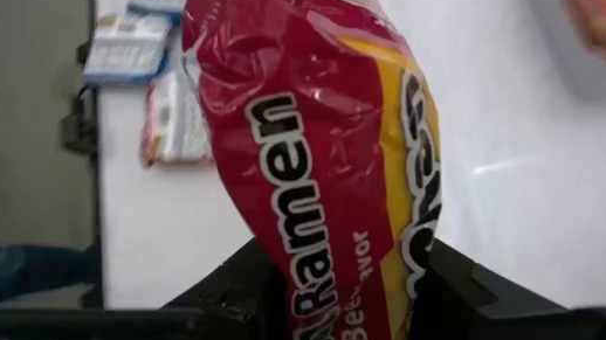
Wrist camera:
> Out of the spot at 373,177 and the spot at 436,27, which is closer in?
the spot at 373,177
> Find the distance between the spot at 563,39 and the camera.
0.396 m
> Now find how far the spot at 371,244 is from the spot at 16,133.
1.970 m
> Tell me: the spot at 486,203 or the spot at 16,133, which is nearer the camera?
the spot at 486,203
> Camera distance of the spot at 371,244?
0.067 m
